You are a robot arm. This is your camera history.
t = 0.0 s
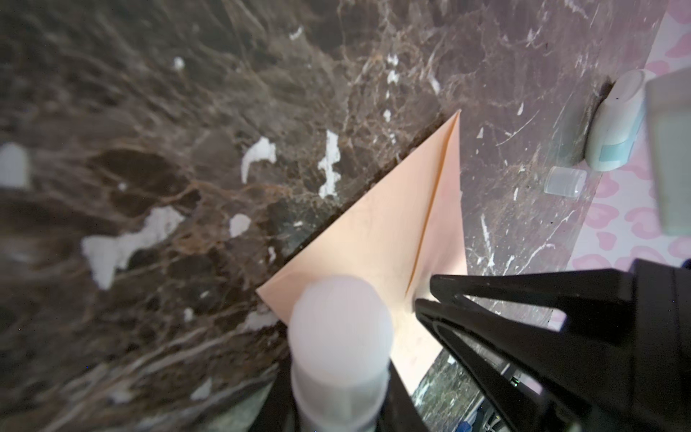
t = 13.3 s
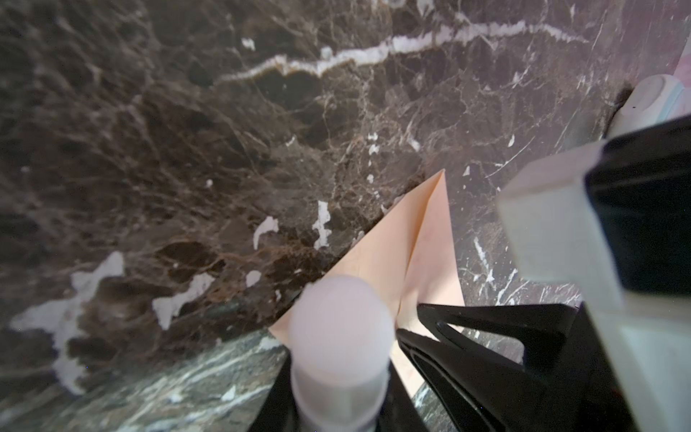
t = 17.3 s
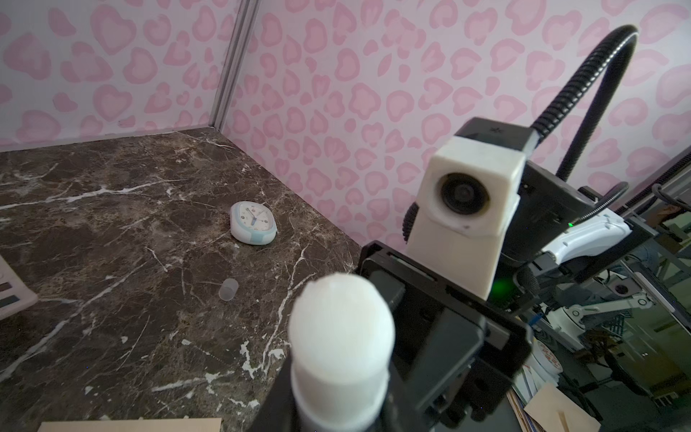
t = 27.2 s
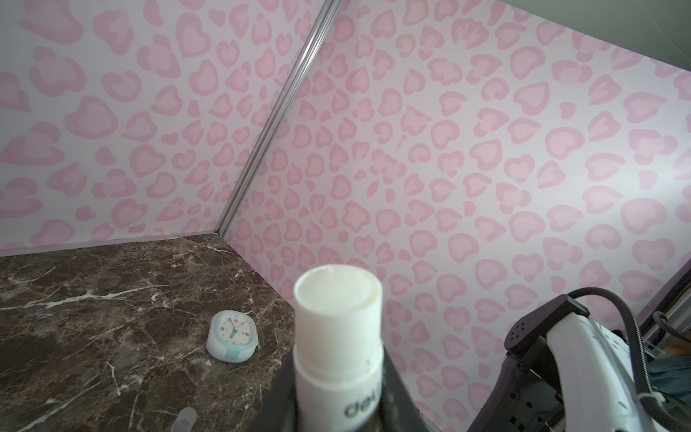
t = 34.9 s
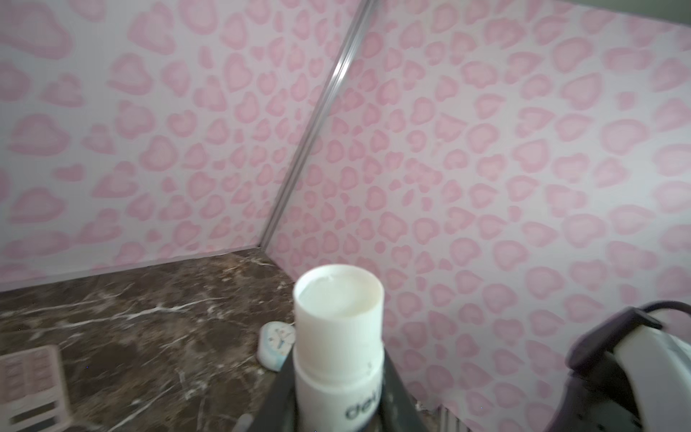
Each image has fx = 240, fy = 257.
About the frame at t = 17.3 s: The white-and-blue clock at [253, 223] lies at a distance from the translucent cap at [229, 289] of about 144 millimeters.
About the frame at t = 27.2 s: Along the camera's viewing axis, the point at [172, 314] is 484 millimeters out.
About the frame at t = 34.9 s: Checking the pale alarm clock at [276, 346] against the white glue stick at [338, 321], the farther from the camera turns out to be the pale alarm clock.
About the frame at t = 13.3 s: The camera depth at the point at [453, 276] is 179 millimeters.
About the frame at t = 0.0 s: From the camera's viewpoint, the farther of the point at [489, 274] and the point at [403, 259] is the point at [489, 274].
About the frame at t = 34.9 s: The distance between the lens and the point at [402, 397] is 65 millimeters.
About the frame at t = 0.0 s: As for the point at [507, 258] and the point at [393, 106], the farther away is the point at [507, 258].
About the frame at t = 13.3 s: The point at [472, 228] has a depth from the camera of 176 millimeters.
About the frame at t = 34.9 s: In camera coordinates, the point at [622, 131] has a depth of 505 millimeters.
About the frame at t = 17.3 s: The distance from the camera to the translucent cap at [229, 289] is 401 millimeters.
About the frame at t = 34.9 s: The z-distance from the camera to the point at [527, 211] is 576 millimeters.
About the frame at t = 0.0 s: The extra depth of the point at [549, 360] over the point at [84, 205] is 35 millimeters.
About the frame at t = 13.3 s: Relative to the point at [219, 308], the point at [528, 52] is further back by 62 millimeters.
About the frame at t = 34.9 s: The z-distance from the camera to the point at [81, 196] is 430 millimeters.
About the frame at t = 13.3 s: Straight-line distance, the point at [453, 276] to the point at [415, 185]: 88 millimeters.
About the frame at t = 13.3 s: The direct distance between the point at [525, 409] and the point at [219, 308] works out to 115 millimeters.
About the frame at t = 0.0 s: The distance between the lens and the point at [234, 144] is 62 millimeters.
